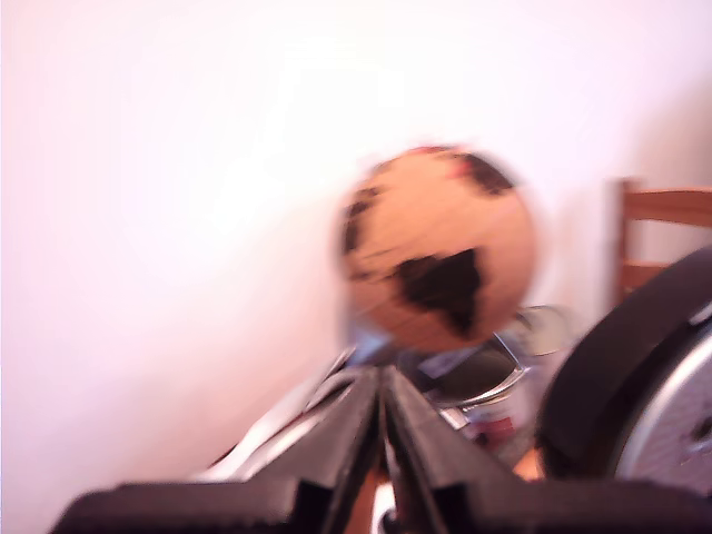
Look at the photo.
**Which is closer to where the photo was taken from, pixel <427, 421> or pixel <135, 510>? Answer in JSON.**
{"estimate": "pixel <135, 510>"}

**Looking at this photo, is pixel <414, 415> or pixel <434, 490> farther from where the picture was taken? Answer in JSON.**
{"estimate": "pixel <414, 415>"}

**Would you say pixel <335, 461> sits under 43 mm away from the camera? Answer in JSON.**
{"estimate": false}

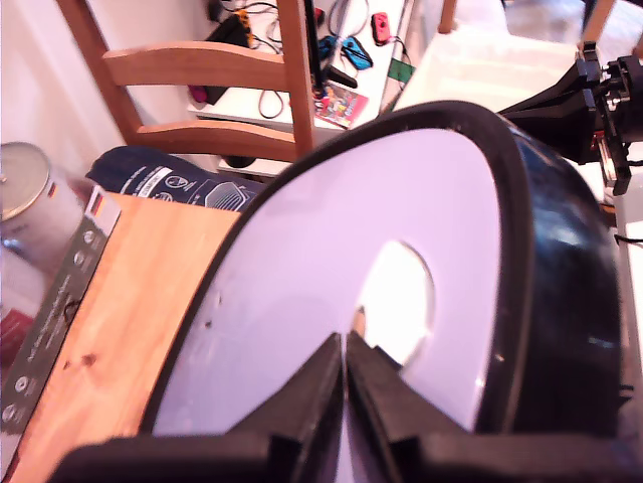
**Which is closer to where the photo was taken from, pixel <588, 91> or pixel <280, 63>? Answer in JSON.**
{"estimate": "pixel <588, 91>"}

**Looking at this photo, is pixel <161, 340> or pixel <354, 382> farther from where the picture was taken? Answer in JSON.**
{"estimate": "pixel <161, 340>"}

**Would you say pixel <76, 214> sits under 320 mm away from the camera? Answer in JSON.**
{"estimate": false}

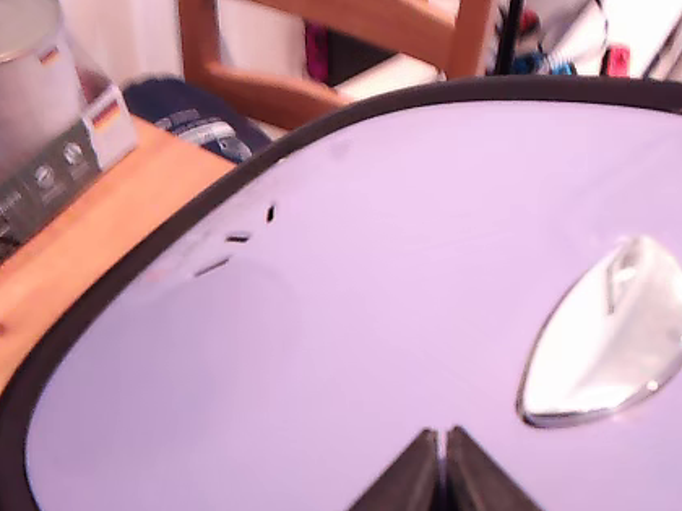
**Which is closer to where the photo was taken from, pixel <457, 20> or pixel <73, 167>? Answer in JSON.**
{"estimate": "pixel <73, 167>"}

**Looking at this photo, is pixel <466, 497> or pixel <242, 99> farther from where the picture was taken? Answer in JSON.**
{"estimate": "pixel <242, 99>"}

**Would you say pixel <255, 119> sits under 480 mm away from the camera? Answer in JSON.**
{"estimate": false}

